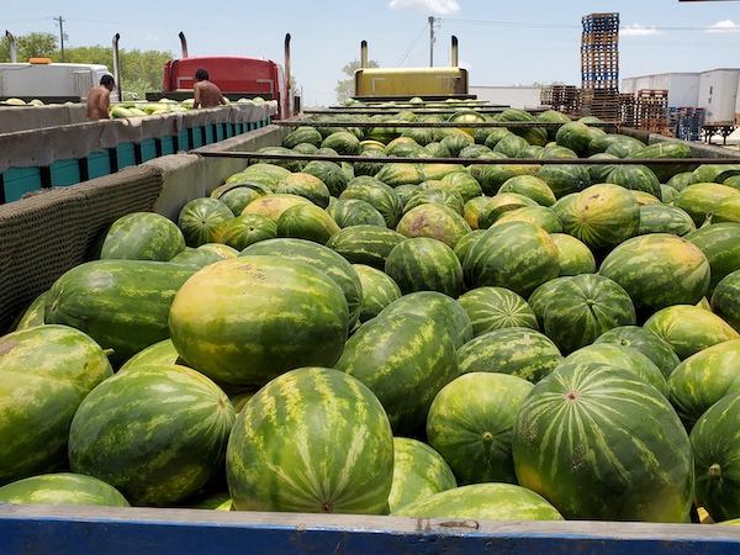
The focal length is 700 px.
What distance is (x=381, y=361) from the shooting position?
230 centimetres

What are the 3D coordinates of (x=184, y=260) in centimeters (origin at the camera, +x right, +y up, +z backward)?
(-84, 7, -315)

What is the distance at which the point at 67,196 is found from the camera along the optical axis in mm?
3006

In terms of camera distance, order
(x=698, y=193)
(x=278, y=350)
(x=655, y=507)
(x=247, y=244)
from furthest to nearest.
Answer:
(x=698, y=193)
(x=247, y=244)
(x=278, y=350)
(x=655, y=507)

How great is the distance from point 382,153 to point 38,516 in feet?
21.7

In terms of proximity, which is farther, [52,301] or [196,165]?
[196,165]

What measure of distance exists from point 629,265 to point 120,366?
2.44 metres

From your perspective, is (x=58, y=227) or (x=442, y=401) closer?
(x=442, y=401)

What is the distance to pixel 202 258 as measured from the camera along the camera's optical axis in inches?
125

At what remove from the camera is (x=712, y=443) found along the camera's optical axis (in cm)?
203

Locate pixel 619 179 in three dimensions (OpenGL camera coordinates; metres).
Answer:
(1.93, 0.76, -5.40)

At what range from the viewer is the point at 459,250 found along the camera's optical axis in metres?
4.05

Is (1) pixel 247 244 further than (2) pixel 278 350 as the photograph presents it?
Yes

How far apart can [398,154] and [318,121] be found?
272cm

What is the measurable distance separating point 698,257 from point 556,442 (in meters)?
2.05

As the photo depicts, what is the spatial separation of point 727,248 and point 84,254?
3.19 m

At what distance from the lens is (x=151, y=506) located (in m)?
1.90

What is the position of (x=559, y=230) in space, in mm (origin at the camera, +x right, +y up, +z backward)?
(1154, 289, -4262)

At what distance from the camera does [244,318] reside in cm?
208

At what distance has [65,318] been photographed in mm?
2377

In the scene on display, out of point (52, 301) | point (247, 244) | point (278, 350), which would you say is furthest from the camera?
point (247, 244)

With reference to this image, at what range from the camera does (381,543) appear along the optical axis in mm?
1253

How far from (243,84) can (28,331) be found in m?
17.0
